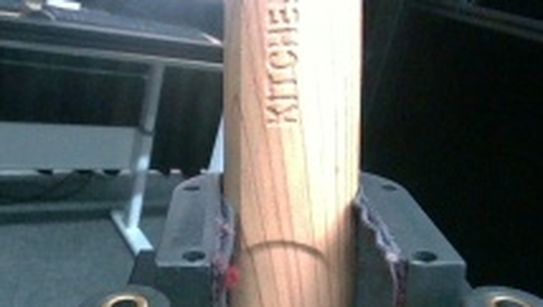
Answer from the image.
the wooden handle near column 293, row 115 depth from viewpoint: 96 millimeters
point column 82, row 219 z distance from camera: 1828 millimeters
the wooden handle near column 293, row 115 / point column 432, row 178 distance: 1349 millimeters
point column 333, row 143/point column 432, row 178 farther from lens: point column 432, row 178
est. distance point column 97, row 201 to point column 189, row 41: 1048 millimeters
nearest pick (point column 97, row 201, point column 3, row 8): point column 3, row 8
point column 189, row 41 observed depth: 1131 millimeters
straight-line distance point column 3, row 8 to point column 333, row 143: 1290 millimeters
